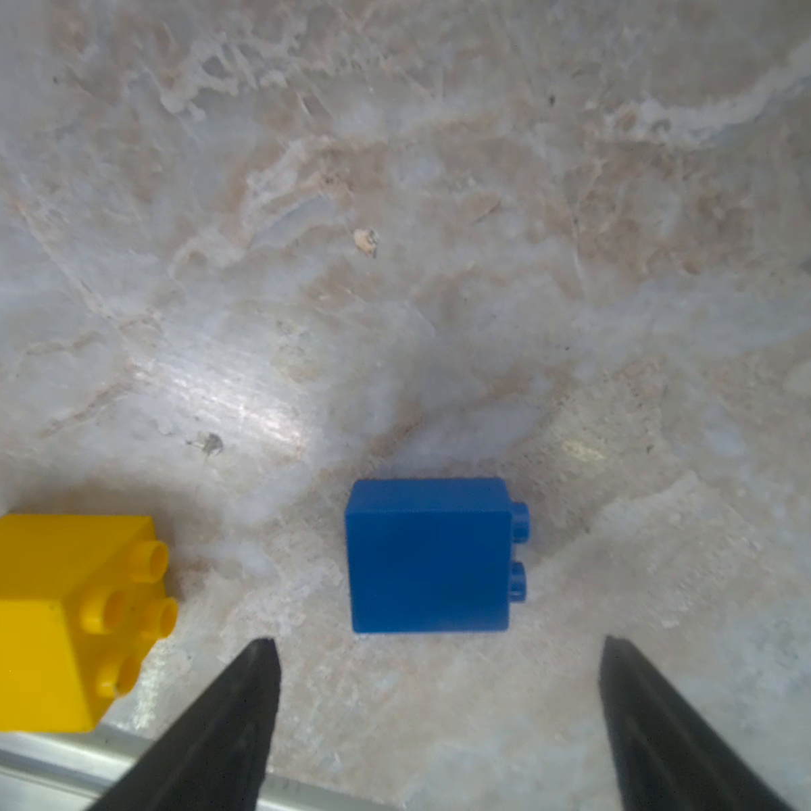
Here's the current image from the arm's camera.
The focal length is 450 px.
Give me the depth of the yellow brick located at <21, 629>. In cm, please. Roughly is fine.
About 9 cm.
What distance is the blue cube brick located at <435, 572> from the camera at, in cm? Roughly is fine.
About 11 cm.
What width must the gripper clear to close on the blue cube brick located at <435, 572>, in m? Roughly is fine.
About 0.04 m.
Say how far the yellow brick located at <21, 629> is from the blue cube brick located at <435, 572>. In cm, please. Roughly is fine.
About 8 cm.
